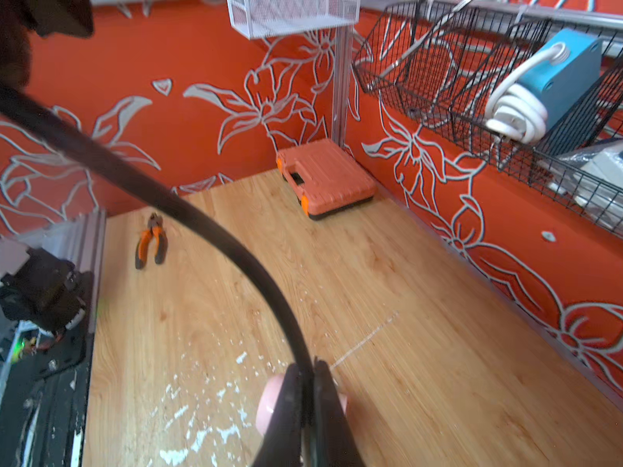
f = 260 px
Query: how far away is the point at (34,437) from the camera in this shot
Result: about 15 in
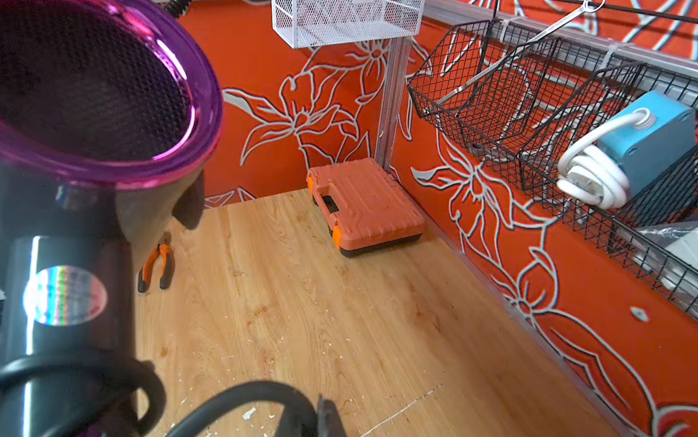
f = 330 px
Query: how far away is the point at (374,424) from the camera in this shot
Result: about 18 in
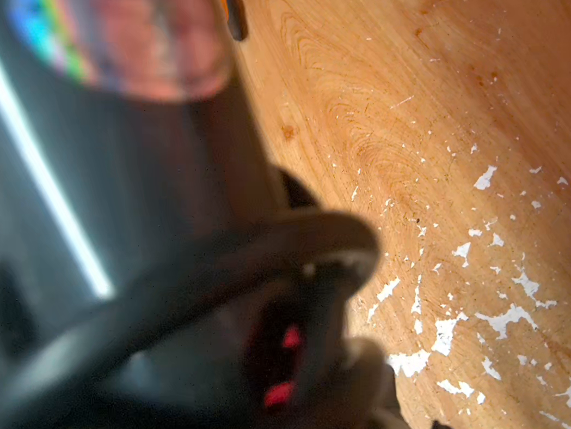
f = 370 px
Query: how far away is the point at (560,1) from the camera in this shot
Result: about 11 in
